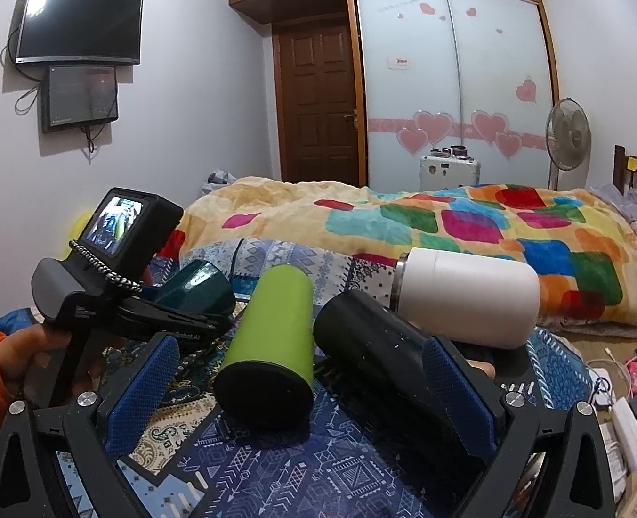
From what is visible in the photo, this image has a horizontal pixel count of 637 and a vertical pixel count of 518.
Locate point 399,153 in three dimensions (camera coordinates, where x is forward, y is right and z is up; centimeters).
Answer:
(193.9, 59.1, 74.7)

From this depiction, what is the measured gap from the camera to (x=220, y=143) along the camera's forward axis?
198.0 centimetres

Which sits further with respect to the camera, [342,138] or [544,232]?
[342,138]

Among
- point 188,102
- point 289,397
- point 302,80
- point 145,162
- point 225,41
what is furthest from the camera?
point 302,80

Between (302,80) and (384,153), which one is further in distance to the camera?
(302,80)

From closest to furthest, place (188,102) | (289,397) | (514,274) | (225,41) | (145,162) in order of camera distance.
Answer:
1. (289,397)
2. (514,274)
3. (145,162)
4. (188,102)
5. (225,41)

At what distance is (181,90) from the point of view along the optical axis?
1.474 meters

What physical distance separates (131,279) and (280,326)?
0.109 meters

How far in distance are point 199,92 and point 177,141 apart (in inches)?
17.49

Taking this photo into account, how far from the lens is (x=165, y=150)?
1464 mm

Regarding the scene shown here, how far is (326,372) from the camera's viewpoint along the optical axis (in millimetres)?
233

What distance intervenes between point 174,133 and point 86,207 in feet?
2.487

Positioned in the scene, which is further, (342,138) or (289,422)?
(342,138)

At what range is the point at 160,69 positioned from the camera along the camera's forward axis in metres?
1.266

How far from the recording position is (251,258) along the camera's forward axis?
549 millimetres

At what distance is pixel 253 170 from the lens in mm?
2517

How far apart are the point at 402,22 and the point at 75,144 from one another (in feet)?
7.108

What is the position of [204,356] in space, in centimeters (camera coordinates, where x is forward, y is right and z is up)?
(25.5, -10.9, -9.4)

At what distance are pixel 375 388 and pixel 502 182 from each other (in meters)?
2.126

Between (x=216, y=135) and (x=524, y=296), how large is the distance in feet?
7.118

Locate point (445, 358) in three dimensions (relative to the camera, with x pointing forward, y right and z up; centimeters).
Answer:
(9.3, 4.6, -3.5)

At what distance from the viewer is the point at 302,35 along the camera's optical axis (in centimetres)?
223.8

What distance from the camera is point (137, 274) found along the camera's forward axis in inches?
6.62
